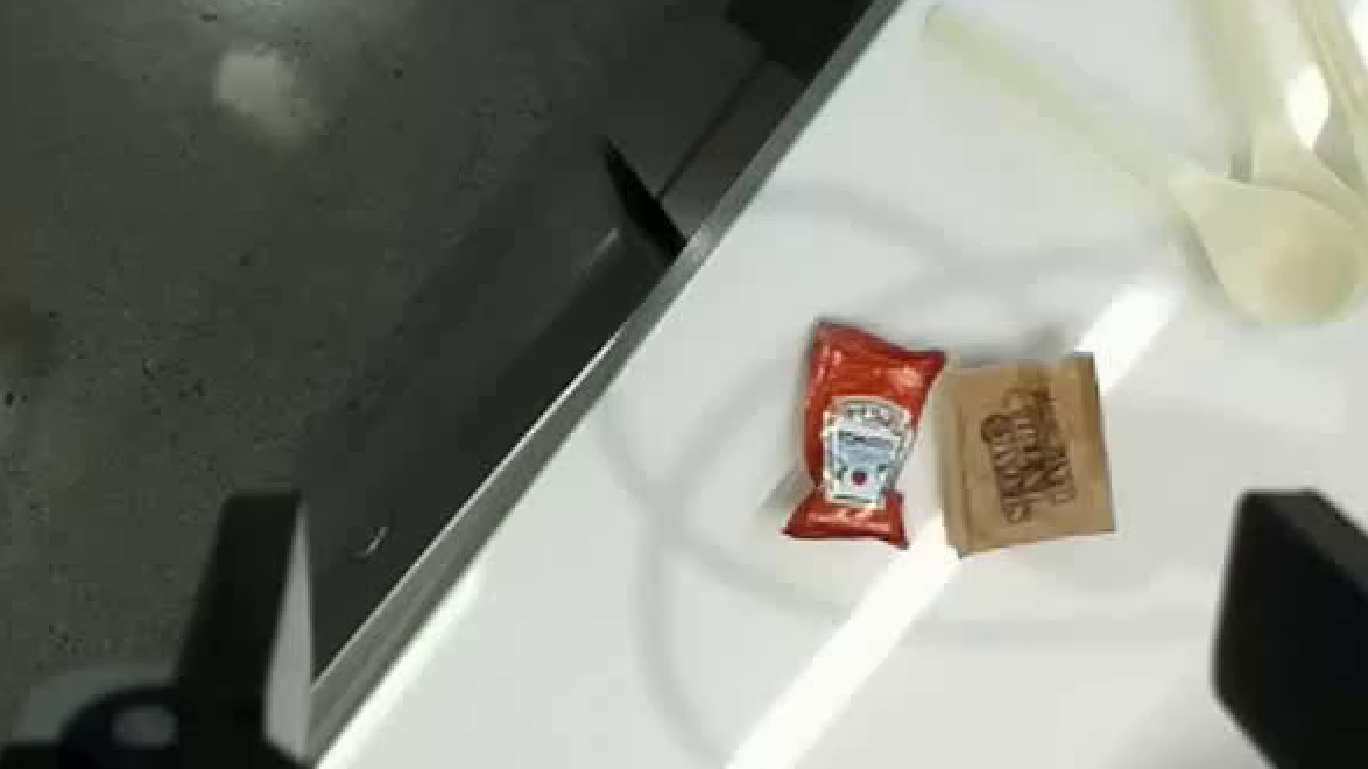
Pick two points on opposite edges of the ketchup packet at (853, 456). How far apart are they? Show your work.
Physical size ≈ 6.2 cm
Edges: (837, 539), (878, 335)
Size in pixels = √((878 - 837)² + (539 - 335)²) = 208 px
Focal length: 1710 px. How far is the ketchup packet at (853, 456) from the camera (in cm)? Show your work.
Depth = focal length · physical size / size in pixels = 1710 · 6.2 / 208 = 51.0 cm
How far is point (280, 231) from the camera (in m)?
1.375
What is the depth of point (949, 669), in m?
0.533
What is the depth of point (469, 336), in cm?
138.7
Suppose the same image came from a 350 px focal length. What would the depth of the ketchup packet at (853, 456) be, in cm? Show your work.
Depth = focal length · physical size / size in pixels = 350 · 6.2 / 208 = 10.4 cm
